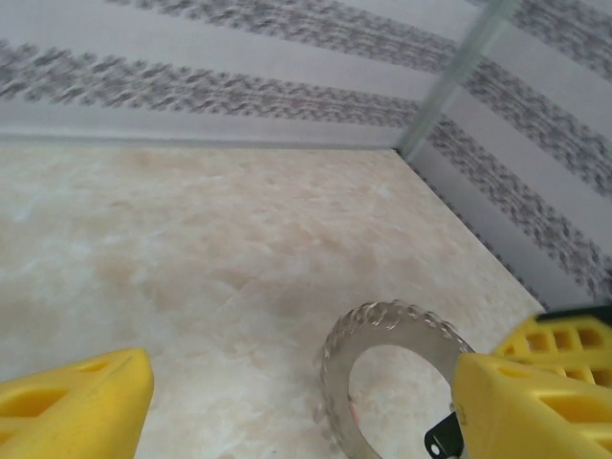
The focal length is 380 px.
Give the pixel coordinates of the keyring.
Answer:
(387,314)

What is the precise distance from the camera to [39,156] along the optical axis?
449 millimetres

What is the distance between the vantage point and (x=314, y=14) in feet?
1.830

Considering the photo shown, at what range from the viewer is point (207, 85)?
55.8cm

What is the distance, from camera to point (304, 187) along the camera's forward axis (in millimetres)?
612

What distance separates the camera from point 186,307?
38.4cm

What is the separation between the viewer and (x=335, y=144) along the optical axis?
778mm

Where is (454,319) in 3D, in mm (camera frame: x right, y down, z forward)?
(218, 122, 526)

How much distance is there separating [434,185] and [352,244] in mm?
404

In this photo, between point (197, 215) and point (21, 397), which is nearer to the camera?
point (21, 397)

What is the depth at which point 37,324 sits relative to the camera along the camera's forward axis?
1.049 ft

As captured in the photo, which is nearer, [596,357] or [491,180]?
[596,357]

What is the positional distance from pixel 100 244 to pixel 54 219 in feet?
0.186

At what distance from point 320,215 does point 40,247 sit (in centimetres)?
35.9

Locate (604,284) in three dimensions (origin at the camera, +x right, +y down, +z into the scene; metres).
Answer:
(0.510, 0.087, 0.621)

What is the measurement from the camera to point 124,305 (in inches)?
14.20

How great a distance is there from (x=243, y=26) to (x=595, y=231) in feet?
2.134

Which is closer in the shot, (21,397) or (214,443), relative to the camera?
(21,397)
